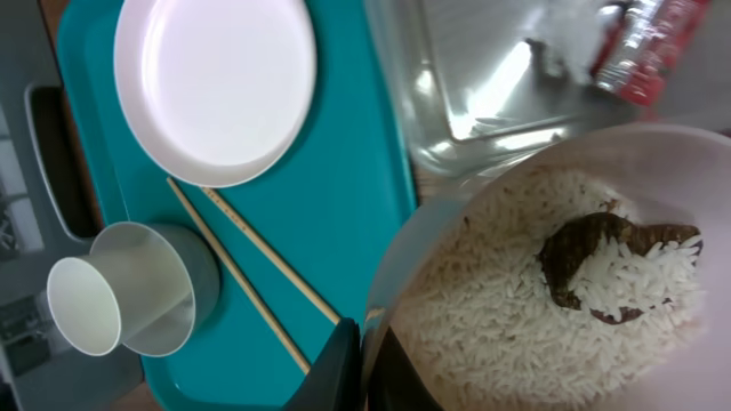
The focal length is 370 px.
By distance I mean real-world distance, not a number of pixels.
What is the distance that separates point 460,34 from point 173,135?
0.814ft

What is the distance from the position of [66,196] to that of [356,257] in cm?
29.6

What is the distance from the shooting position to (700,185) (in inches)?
4.25

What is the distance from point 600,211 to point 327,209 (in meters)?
0.202

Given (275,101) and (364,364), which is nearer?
(364,364)

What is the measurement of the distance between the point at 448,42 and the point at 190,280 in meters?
0.262

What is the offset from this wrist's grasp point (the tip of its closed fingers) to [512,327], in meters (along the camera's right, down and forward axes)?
(0.053, 0.008, 0.034)

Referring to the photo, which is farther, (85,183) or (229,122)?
(85,183)

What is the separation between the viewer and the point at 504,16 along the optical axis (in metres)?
0.235

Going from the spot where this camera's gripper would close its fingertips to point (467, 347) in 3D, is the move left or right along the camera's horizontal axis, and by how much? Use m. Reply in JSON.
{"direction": "right", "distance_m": 0.036}

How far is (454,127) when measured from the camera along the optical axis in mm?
256

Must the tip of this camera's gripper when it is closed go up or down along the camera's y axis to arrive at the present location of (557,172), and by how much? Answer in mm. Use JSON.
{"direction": "up", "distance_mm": 45}

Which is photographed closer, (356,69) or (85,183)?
(356,69)

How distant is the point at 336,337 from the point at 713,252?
12.4 cm

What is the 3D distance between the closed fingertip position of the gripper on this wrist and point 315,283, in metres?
0.223

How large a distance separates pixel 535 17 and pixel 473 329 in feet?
0.664

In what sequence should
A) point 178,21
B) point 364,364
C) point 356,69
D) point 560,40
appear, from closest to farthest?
point 364,364
point 560,40
point 356,69
point 178,21

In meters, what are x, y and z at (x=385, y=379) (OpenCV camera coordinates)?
(0.004, 0.030, 0.064)

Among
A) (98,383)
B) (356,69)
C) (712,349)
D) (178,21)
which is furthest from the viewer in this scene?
(98,383)

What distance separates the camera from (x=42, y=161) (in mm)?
341

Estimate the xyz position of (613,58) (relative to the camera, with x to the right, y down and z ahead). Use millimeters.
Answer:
(134, -77, 195)

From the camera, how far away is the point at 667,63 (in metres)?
0.189

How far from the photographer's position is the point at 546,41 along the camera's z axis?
0.230 m

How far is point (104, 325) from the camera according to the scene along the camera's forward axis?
27.1 cm

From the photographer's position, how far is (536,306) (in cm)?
13.1

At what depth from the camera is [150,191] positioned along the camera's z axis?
13.76 inches

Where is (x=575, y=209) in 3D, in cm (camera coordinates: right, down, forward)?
(7.5, 0.2, 12.9)
